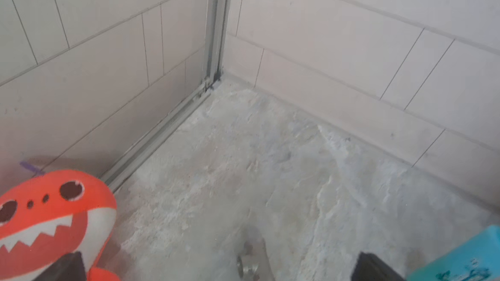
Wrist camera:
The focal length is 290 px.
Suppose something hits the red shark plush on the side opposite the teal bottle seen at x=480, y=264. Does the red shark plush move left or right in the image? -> right
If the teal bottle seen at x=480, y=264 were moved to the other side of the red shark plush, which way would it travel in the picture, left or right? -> left
